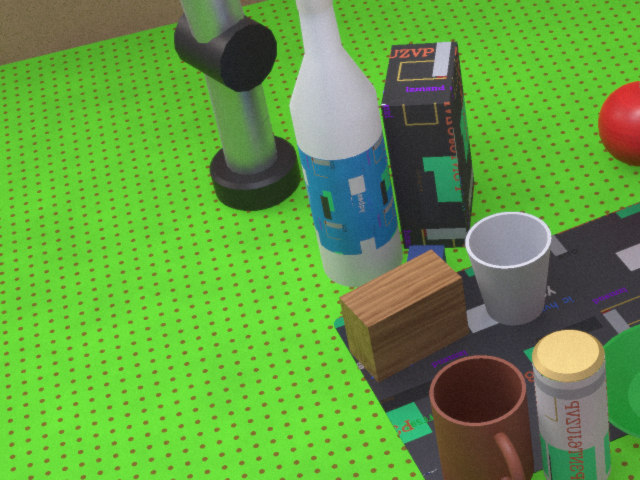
As far as I can tell, the bottle at (x=343, y=155) is 1.33 m from the camera.
From the cup at (x=509, y=247) to the can at (x=572, y=406) it is 0.26 m.
The distance separating the bottle at (x=343, y=155) and the point at (x=106, y=88) is roughly 0.50 m.
Comparing the box at (x=428, y=144) with the can at (x=572, y=406), the object at greater depth is the box.
Of the point at (x=485, y=407) and the point at (x=106, y=88), the camera is closer to the point at (x=485, y=407).
